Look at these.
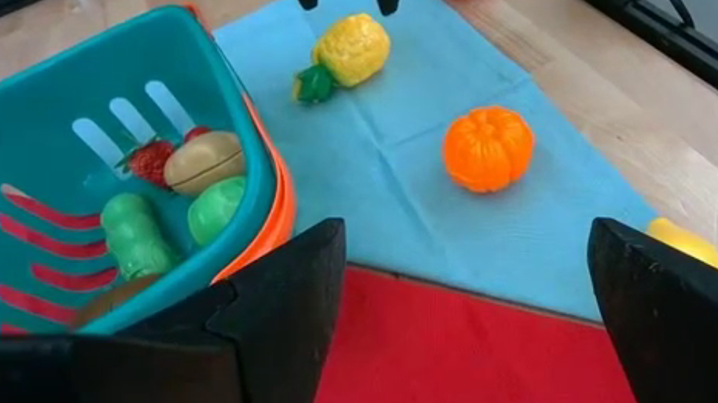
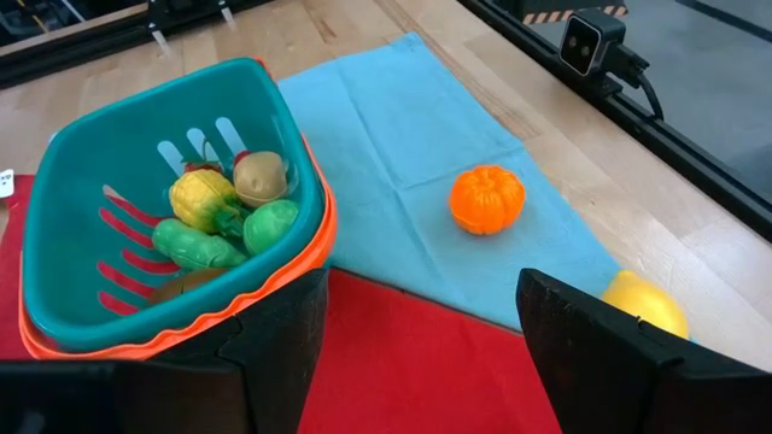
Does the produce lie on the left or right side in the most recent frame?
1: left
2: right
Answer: 1
